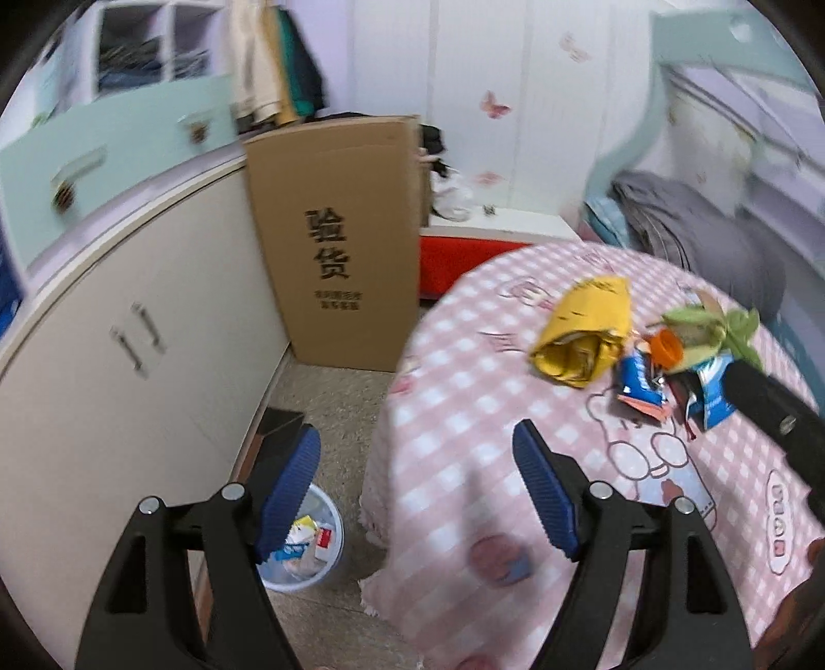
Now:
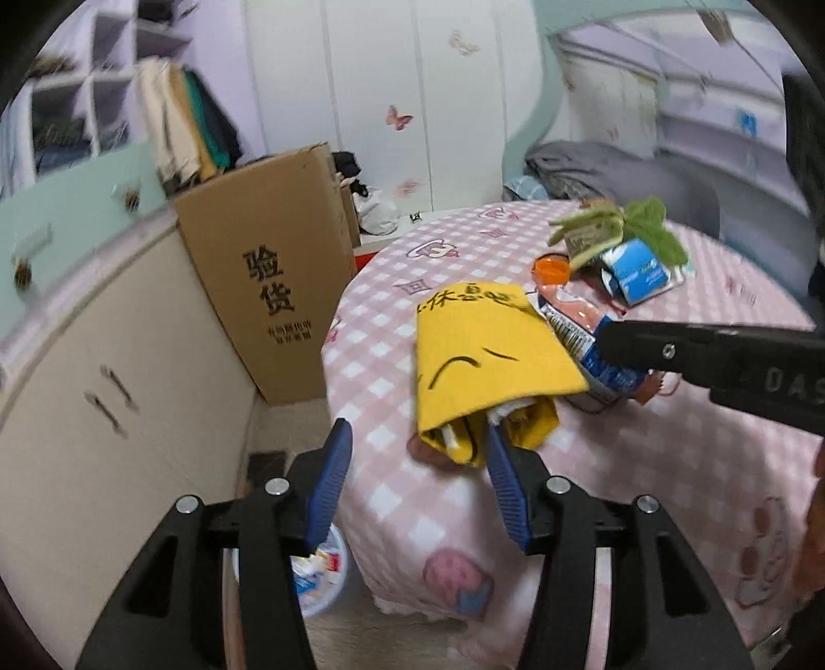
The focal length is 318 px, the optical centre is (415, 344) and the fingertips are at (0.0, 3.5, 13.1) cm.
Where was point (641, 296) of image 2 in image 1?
[716, 422]
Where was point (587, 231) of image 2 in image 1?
[688, 329]
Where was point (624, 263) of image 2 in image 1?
[714, 384]
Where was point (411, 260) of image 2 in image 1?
[501, 300]
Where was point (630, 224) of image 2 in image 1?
[729, 337]
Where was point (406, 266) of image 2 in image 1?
[495, 308]
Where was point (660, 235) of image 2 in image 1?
[747, 352]
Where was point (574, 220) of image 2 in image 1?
[681, 318]
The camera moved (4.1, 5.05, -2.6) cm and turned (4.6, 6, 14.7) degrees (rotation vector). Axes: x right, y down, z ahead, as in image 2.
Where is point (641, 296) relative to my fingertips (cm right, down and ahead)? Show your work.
Same point in image 1: (716, 422)
Lens distortion: too large to triangulate
Estimated depth ≈ 19.9 cm
Right of the camera ≈ 17.6 cm
Down from the camera ≈ -3.8 cm
From the fingertips = (right, down, depth) - fingertips = (17.6, -3.8, 19.9) - (0.0, 3.5, 13.1) = (17.6, -7.3, 6.8) cm
Would the fingertips close on that exact spot? no
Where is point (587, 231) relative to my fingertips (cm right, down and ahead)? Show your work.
Same point in image 1: (688, 329)
Lens distortion: significant, but it mostly cancels in the depth
With the camera's turn undone = (688, 329) rotated by (-4.6, -6, -14.7) degrees = (625, 295)
Disparity in y = 295 - 231 = 64 px
Pixels from centre = 295 - 344 = -49 px
Depth = (focal length × move down - pixels from centre × move ahead) / disparity = (318 × 5.05 - (-49) × (-2.6)) / 64 = (1605.9 - 127.4) / 64 = 1478.5 / 64 = 23.1 cm
Right of the camera ≈ 14.7 cm
Down from the camera ≈ -9.7 cm
From the fingertips = (right, down, depth) - fingertips = (14.7, -9.7, 23.1) - (0.0, 3.5, 13.1) = (14.7, -13.2, 10.0) cm
Would the fingertips close on that exact spot? no
